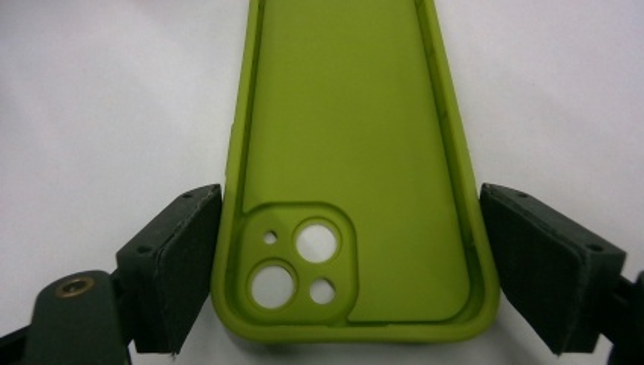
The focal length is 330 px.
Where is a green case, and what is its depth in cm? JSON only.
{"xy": [350, 165], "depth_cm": 10.0}
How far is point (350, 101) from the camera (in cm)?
11.3
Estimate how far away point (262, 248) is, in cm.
8.8
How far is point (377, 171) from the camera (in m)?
0.099
